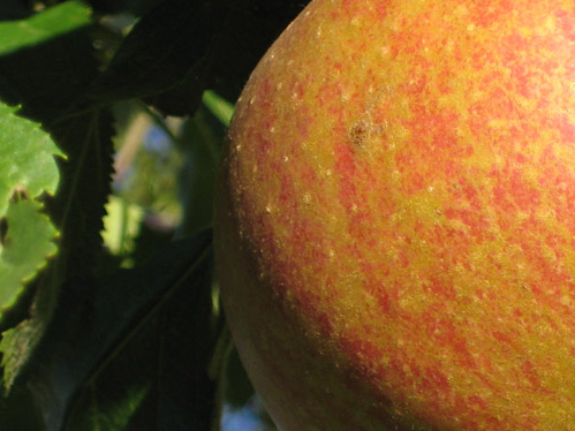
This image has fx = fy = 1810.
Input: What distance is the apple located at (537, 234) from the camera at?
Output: 19.4 cm
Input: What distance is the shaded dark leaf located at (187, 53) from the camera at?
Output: 25.9 cm
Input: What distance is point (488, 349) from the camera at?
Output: 19.5 cm
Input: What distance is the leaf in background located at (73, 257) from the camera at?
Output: 26.3 cm
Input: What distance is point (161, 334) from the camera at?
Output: 27.3 cm
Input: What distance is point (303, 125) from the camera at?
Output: 20.5 cm
